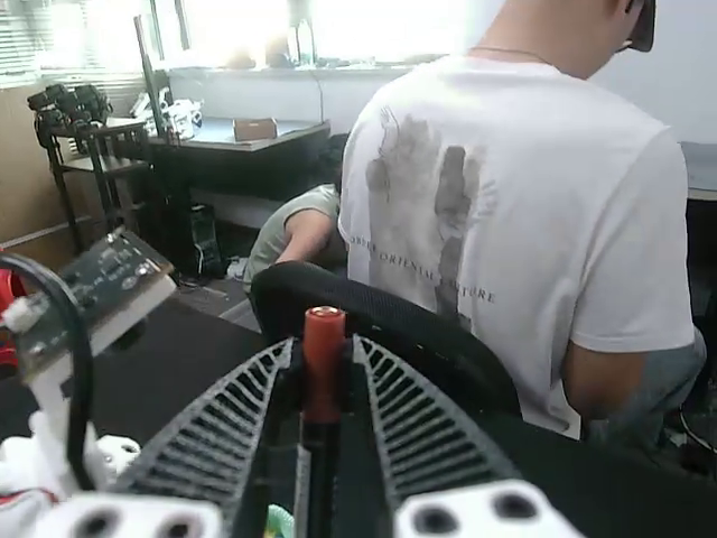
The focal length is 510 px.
**Work out how far the marker at (323, 359) is from the camera's viewpoint.**
13.1 centimeters.

**How distant is the surface at (185, 122) from the marker at (323, 359)?**
278.3 centimeters.

**Find the depth of the surface at (618, 321).**
48.8 centimeters.

**Please determine whether the surface at (185, 122) is closer to the camera than the surface at (513, 348). True or false?**
False.

**How much distance separates the camera from the surface at (271, 339)?**
67.1 centimeters.

**Check whether the distance from the camera to the surface at (670, 99) exceeds 90 centimeters. True or false?**
True.

